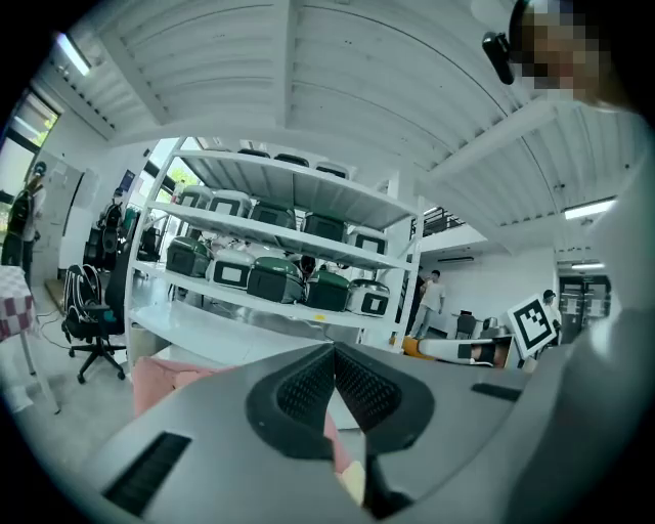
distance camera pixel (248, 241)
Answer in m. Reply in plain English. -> Estimated at 1.31 m.
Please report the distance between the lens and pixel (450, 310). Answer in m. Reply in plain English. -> It's about 3.54 m away.
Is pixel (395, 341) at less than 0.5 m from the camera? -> no
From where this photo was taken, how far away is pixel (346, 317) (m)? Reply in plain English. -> Around 0.87 m.
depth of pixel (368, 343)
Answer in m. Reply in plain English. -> About 1.37 m from the camera.
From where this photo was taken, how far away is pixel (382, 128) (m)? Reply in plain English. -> Close to 1.29 m.
